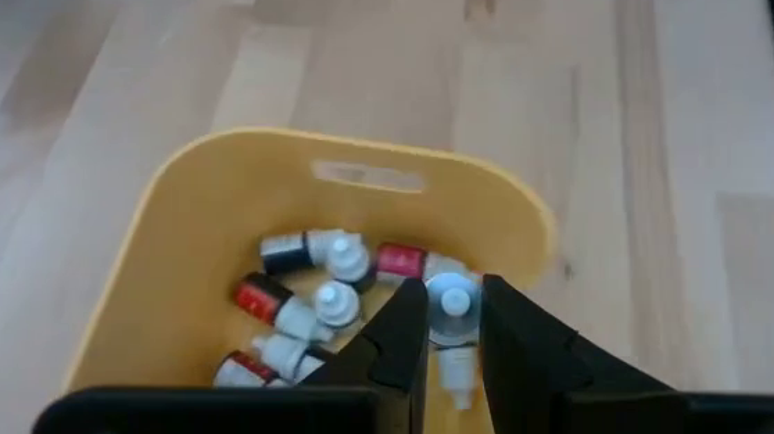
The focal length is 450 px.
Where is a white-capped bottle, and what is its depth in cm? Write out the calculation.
Location: (269, 301)
Edges: (239, 282), (330, 339)
Span in pixels = sqrt((330 - 239)^2 + (339 - 282)^2) = 107 px
Physical span ≈ 5.0 cm
Distance from the camera = focal length * physical span / span in pixels = 450 * 5.0 / 107 = 21.0 cm
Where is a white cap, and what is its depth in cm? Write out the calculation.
Location: (336, 300)
Edges: (314, 304), (358, 304)
Span in pixels = 358 - 314 = 44 px
Physical span ≈ 1.8 cm
Distance from the camera = focal length * physical span / span in pixels = 450 * 1.8 / 44 = 18.4 cm
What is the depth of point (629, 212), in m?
0.235
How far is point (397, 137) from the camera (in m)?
0.258
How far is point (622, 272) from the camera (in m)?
0.224
